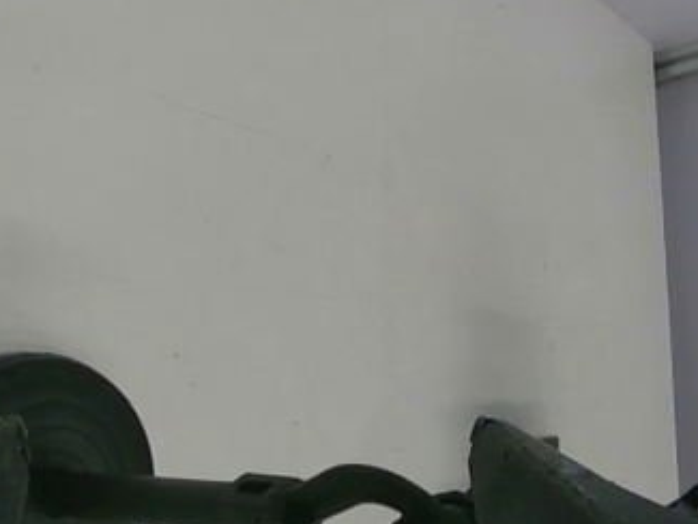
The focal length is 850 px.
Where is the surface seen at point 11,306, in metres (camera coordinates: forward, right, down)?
(0.336, -0.139, 0.018)

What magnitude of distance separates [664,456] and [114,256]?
689 millimetres

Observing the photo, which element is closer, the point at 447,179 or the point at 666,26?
the point at 447,179

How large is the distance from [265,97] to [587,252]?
413 mm

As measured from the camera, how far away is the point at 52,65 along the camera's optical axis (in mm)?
369

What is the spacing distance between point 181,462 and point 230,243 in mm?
116

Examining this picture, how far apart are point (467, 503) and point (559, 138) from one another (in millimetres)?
603

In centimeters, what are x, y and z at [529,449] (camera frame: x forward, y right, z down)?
(12.4, 2.6, 2.8)

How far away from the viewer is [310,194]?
49.5 cm

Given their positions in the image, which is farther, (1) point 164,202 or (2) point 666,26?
(2) point 666,26

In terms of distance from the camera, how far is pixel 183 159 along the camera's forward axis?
421mm

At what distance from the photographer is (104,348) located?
36.8 centimetres

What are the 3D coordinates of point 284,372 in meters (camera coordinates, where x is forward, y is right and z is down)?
(0.457, -0.036, 0.061)

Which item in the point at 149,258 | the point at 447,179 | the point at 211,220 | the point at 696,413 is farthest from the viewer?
the point at 696,413

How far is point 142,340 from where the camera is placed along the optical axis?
385mm

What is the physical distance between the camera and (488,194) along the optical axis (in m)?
0.66

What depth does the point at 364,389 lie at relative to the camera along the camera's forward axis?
0.51m

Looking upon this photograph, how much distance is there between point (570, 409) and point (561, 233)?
15.1 centimetres

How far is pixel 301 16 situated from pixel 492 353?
10.98 inches

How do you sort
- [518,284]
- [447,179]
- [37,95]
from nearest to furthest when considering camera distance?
[37,95]
[447,179]
[518,284]

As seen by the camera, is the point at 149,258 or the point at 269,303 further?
the point at 269,303

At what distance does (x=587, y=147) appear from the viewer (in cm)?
81.5

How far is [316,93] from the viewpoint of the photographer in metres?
0.51
